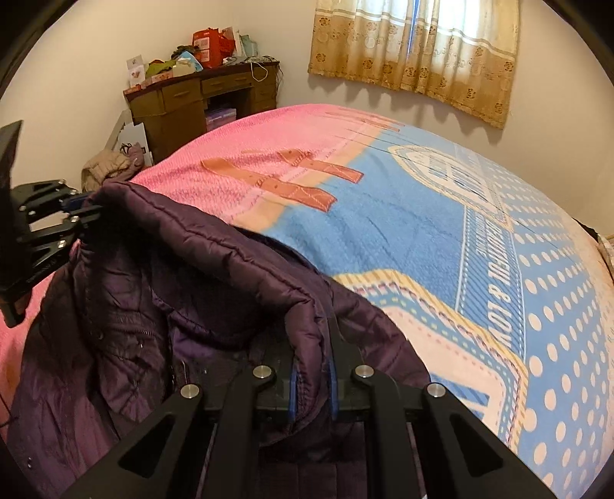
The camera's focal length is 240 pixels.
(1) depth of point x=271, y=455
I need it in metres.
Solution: ~0.115 metres.
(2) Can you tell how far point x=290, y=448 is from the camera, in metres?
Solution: ~0.118 metres.
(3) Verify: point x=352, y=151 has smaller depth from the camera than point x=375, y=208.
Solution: No.
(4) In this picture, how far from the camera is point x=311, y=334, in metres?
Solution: ~0.098 metres.
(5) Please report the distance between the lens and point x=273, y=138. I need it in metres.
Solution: ~0.490 metres.
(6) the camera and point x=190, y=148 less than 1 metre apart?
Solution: Yes.
